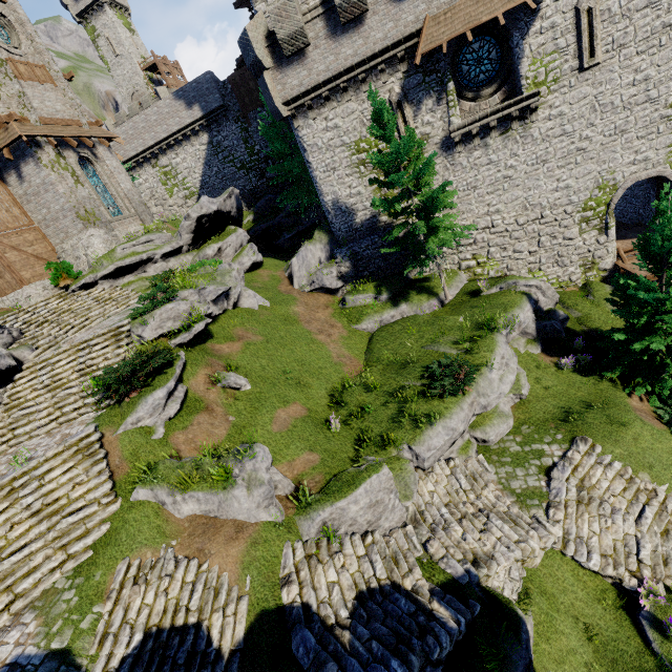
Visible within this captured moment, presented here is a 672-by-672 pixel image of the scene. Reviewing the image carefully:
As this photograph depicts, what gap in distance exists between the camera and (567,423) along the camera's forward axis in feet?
42.5

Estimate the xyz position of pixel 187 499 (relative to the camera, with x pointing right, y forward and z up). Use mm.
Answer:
(-4000, 9047, -4396)

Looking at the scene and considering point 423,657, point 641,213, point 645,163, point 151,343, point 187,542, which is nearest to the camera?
point 423,657

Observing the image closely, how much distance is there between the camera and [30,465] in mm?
9562

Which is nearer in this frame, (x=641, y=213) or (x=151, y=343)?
(x=151, y=343)

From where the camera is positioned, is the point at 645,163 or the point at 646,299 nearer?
the point at 646,299

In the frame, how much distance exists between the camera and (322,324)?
754 inches

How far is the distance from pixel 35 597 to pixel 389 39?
23588mm

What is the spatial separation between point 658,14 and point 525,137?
6.18 m

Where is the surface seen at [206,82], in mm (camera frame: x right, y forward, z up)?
(-11198, 29016, 21898)

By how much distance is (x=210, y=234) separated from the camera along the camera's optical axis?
81.0ft

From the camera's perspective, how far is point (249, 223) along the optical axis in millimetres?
32438

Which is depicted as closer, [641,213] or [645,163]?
[645,163]

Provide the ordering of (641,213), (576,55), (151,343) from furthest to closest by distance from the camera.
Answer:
(641,213) → (576,55) → (151,343)

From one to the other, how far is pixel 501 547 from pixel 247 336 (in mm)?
12814

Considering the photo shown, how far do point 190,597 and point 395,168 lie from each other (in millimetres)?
17495

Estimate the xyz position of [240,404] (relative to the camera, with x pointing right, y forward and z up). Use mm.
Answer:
(-3621, 12805, -2621)

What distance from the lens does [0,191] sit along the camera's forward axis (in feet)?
61.7

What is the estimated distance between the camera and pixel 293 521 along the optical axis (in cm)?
951

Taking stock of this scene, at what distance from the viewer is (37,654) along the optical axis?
21.5 ft

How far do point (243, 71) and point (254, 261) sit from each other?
17773mm

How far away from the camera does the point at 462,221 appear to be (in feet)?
64.3

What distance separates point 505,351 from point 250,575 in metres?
12.0
